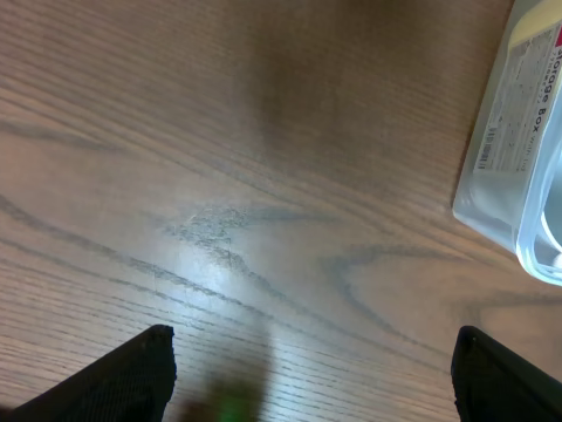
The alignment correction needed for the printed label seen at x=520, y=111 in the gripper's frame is 11 cm right and 3 cm up.
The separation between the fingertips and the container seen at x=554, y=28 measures 20 cm.
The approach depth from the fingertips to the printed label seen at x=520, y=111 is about 13 cm.
